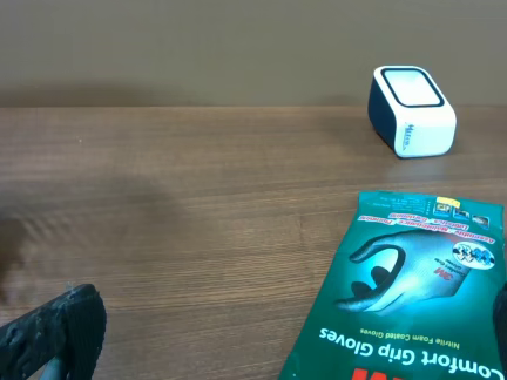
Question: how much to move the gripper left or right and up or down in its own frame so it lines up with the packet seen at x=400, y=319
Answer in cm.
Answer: 6.8 cm to the right and 13.4 cm down

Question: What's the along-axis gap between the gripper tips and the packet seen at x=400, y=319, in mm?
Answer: 117 mm

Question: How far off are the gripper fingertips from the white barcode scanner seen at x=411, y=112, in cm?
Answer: 42.1 cm

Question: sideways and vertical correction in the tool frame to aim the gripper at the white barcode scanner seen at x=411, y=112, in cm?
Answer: 13.6 cm to the right and 7.3 cm down

